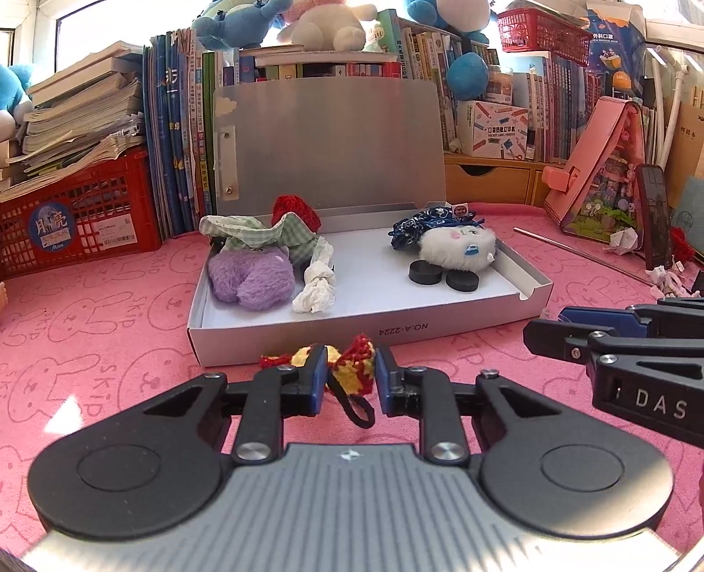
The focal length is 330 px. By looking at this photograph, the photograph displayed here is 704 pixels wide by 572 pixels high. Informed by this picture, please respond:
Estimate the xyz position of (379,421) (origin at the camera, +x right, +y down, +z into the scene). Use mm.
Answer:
(16, 87, 184)

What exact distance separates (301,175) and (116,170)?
0.842ft

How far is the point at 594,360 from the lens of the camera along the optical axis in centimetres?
9.9

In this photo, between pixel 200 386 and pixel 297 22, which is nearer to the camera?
pixel 200 386

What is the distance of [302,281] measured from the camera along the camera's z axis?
12.36 inches

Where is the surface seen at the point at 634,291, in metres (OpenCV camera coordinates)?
(0.361, 0.019, 0.304)

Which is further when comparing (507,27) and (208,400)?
(507,27)

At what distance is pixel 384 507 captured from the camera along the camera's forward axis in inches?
1.76

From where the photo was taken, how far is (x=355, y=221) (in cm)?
42.2

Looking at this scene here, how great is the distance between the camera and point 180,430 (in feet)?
0.21

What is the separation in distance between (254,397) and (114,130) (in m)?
0.40

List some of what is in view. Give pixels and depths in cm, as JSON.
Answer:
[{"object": "pink house-shaped case", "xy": [607, 176], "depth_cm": 39.2}, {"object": "white knotted cloth", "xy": [317, 286], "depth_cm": 27.3}, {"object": "red crate", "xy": [79, 220], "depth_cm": 34.9}, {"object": "thin metal rod", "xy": [582, 254], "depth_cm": 38.4}, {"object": "box lid", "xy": [326, 145], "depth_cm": 41.4}, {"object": "green checked cloth", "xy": [255, 236], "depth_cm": 28.2}]

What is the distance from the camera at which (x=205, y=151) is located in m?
0.40

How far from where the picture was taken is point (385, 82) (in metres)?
0.40

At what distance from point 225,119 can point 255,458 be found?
1.403 ft

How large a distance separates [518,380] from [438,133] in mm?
360

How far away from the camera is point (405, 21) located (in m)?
0.41

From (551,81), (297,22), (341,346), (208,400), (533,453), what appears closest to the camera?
(533,453)
